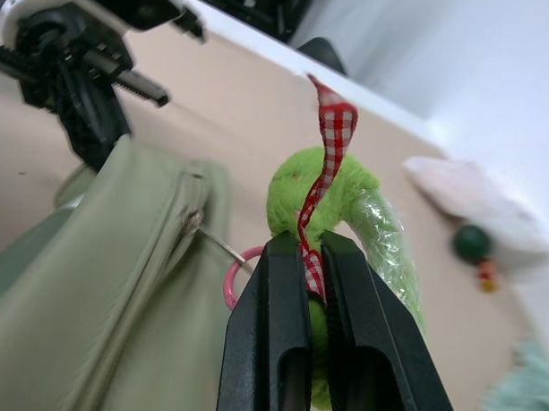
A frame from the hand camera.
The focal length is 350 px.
Along the viewing direction, how far away is the red checked ribbon near (328, 163) (centimeters)? A rough figure will do. -> 9
Determine whether the point at (270, 316) is located at a distance greater than 10 cm from the camera. Yes or no? -> No.
Can you see whether the point at (355, 269) or the point at (90, 230) is farther from the camera? -> point at (90, 230)
Looking at this photo, what's the depth of the point at (532, 342) (centimeters)? A rough figure will do. -> 47
